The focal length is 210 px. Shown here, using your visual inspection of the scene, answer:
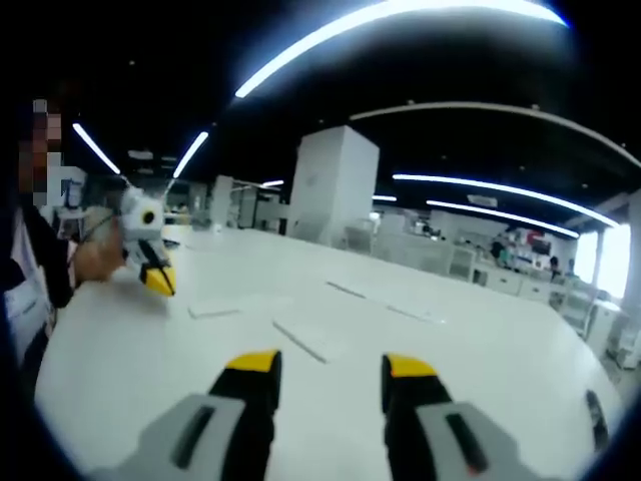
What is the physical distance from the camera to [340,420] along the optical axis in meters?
0.128

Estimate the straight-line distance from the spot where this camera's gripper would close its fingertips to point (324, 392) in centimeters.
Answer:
7.8

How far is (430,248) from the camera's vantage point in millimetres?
1056

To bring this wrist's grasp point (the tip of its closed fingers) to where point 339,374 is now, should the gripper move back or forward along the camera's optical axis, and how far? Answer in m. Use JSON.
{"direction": "forward", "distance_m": 0.060}

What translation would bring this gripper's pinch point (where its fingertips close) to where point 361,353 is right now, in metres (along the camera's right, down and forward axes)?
(0.030, 0.065, 0.103)

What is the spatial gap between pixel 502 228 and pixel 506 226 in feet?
0.424

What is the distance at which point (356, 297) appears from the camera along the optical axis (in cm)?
42.6

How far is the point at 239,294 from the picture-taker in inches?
13.43

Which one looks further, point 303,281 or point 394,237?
point 394,237

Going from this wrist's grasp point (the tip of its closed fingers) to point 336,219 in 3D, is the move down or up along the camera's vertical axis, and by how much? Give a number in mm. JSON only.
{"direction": "up", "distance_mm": 536}

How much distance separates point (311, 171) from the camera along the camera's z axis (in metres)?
3.340

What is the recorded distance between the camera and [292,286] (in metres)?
0.435

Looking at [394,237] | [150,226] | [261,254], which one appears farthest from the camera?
[394,237]

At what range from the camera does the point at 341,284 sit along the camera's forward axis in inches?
19.63

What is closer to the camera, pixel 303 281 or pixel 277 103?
pixel 303 281

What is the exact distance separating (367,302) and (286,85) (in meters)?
3.066

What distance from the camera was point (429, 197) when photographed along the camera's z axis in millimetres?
4486

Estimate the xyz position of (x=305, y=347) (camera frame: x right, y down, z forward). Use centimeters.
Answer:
(-2.4, 11.0, 22.8)

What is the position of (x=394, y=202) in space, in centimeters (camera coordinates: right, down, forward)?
(161.5, -119.6, 479.1)

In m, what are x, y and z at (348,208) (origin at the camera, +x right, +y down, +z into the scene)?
(0.329, -0.679, 3.213)

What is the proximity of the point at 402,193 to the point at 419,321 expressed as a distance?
487.9 cm

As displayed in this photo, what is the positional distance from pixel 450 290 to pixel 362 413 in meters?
0.581

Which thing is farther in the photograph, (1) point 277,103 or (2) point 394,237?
(1) point 277,103

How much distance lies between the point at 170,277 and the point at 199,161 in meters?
6.011

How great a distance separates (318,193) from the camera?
3207 millimetres

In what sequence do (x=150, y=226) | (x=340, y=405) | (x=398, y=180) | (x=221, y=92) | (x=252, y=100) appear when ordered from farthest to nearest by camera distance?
(x=398, y=180)
(x=252, y=100)
(x=221, y=92)
(x=150, y=226)
(x=340, y=405)

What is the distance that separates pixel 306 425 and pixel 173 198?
5864 millimetres
